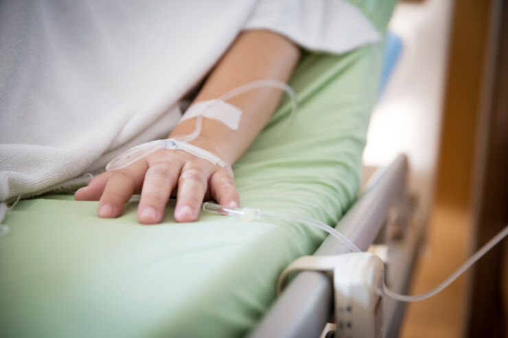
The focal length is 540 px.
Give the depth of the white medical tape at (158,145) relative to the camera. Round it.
0.31 m
